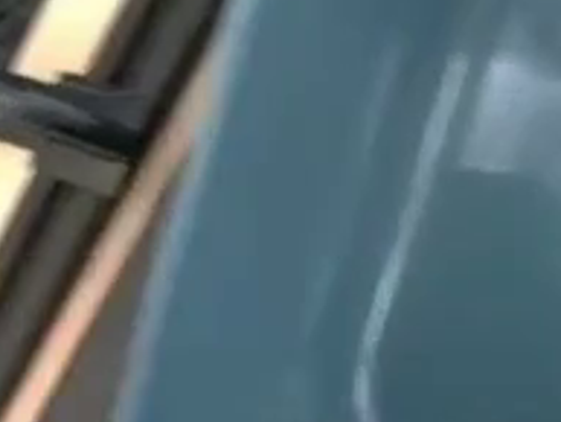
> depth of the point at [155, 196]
I'd estimate 0.242 meters.
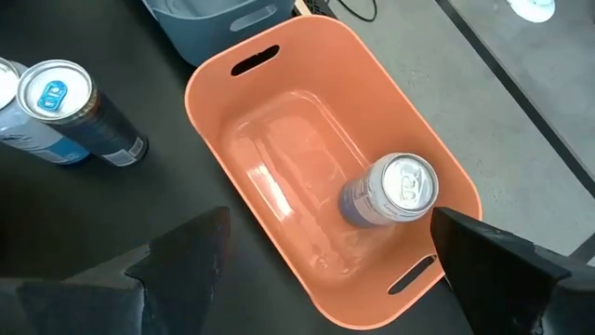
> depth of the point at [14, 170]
I'd estimate 0.334 meters.
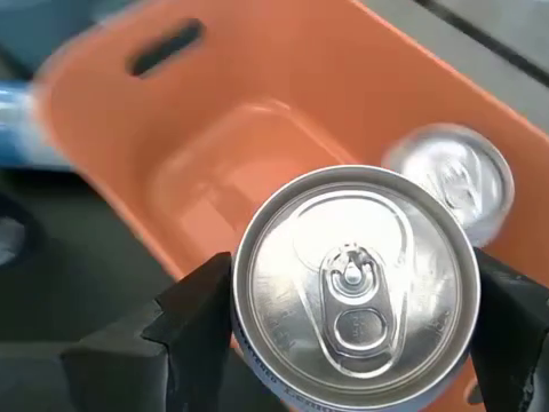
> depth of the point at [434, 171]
I'd estimate 0.177 meters.
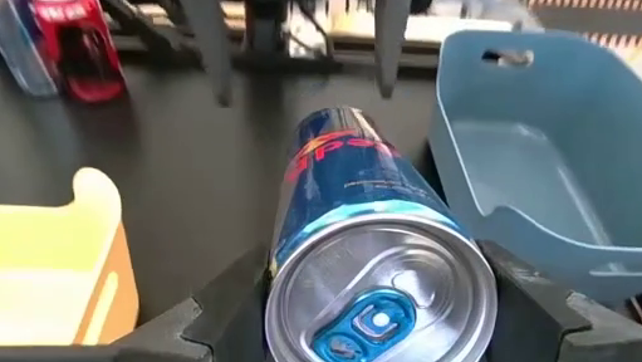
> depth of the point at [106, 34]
I'd estimate 0.453 meters.
